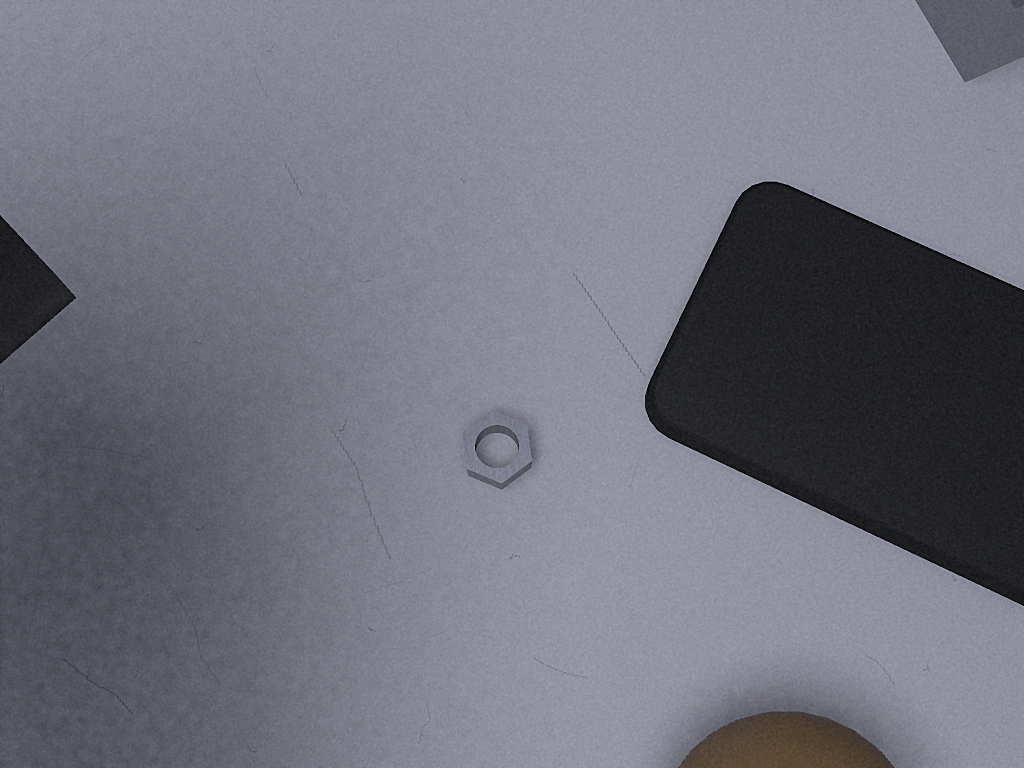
Input: Are the camera and the spot at (1019, 14) separated by more than 20 cm?
Options: No | Yes
Output: Yes
Input: Depth estimate for the nut located at (503, 427), please.
Options: 18.8 cm | 34.4 cm
Output: 34.4 cm
Input: distance from camera to the spot at (873, 320)?
Options: 64.7 cm | 35.0 cm
Output: 35.0 cm
Input: Let me check the distance from the nut located at (503, 427) to the spot at (544, 585).
Options: 14.0 cm | 7.5 cm | 2.1 cm | 4.0 cm
Output: 4.0 cm
Input: Compute the depth of the spot at (299, 240) in camera coordinates.
Options: 72.8 cm | 291.6 cm | 145.7 cm | 36.4 cm
Output: 36.4 cm
